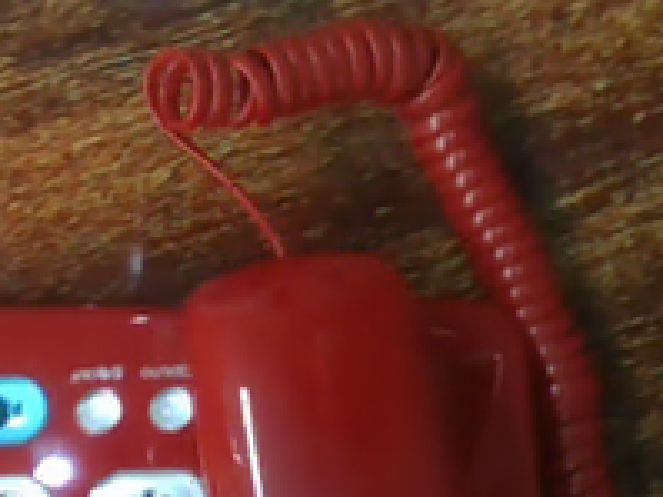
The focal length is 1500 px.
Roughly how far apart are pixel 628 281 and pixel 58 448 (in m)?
0.13

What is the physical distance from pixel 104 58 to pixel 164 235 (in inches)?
1.53

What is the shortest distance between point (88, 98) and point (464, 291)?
0.295 feet

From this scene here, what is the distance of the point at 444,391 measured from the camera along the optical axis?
0.961ft

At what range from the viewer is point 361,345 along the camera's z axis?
279 mm

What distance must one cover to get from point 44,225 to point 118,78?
0.113 feet

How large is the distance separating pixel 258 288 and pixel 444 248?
0.180 feet

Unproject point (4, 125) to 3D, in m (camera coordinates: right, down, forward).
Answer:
(-0.069, -0.026, 0.315)

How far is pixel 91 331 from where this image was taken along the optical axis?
295mm

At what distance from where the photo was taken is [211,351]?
28.2 cm

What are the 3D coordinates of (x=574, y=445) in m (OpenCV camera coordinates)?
(0.050, 0.041, 0.312)

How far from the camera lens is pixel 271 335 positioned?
0.28m

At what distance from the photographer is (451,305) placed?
0.30m

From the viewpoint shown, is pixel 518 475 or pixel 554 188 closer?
pixel 518 475

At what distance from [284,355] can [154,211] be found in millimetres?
58

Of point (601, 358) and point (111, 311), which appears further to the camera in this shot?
point (601, 358)

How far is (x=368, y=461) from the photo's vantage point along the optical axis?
27.4 centimetres

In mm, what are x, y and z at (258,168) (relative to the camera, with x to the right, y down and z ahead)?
(-16, -17, 319)

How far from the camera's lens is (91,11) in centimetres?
31.6

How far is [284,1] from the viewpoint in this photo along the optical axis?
0.32m
